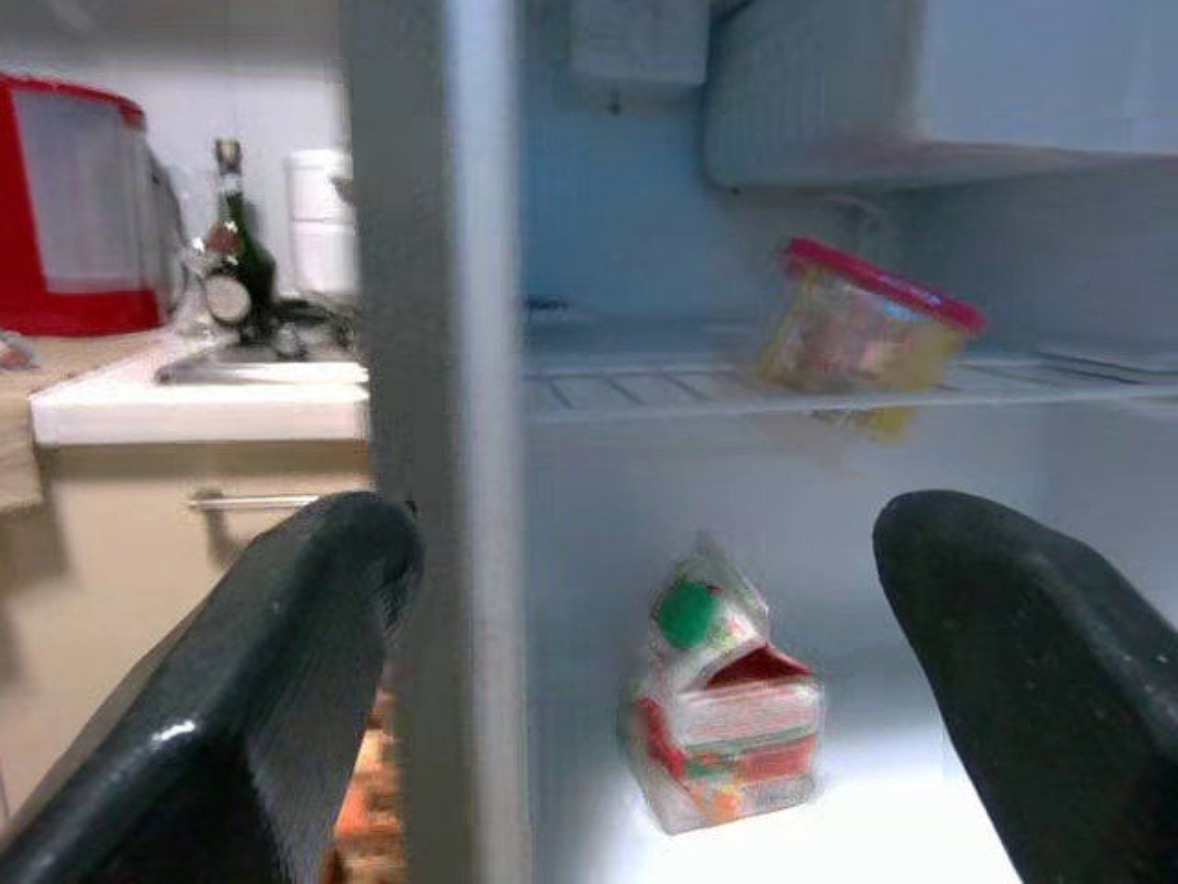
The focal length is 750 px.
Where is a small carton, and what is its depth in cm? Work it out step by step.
Location: (722, 713)
Endpoints: (675, 574), (754, 812)
Span in pixels = √((754 - 675)² + (812 - 574)²) = 251 px
Physical span ≈ 10.9 cm
Depth = focal length × physical span / span in pixels = 750 × 10.9 / 251 = 32.6 cm
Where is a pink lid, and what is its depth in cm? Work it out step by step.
Location: (803, 249)
Endpoints: (788, 246), (984, 322)
Span in pixels = √((984 - 788)² + (322 - 246)²) = 210 px
Physical span ≈ 9.1 cm
Depth = focal length × physical span / span in pixels = 750 × 9.1 / 210 = 32.5 cm
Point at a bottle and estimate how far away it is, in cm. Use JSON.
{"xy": [247, 266], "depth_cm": 95.6}
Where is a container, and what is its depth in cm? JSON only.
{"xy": [860, 330], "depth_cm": 33.8}
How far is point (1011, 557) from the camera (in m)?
0.074
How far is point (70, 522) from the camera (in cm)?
59.4
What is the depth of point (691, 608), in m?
0.330
